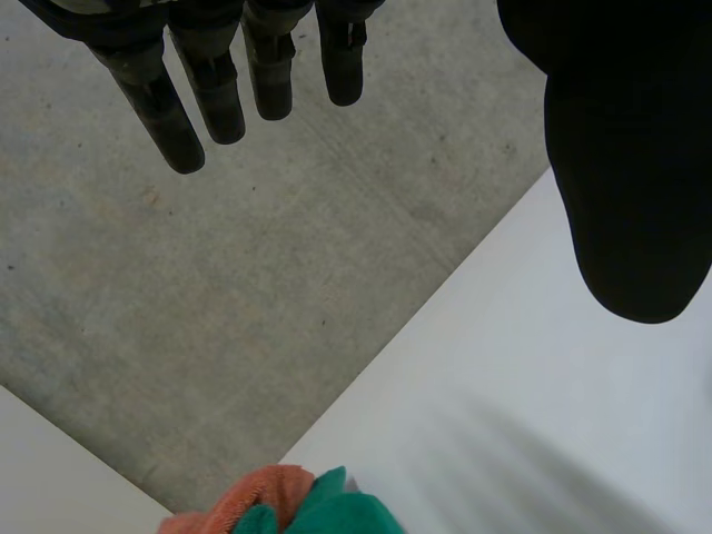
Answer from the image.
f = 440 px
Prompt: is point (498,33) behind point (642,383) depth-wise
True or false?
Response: True.

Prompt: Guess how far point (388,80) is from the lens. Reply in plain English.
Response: It's roughly 68.1 centimeters from the lens.

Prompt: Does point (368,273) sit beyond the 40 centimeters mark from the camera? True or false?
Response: True.

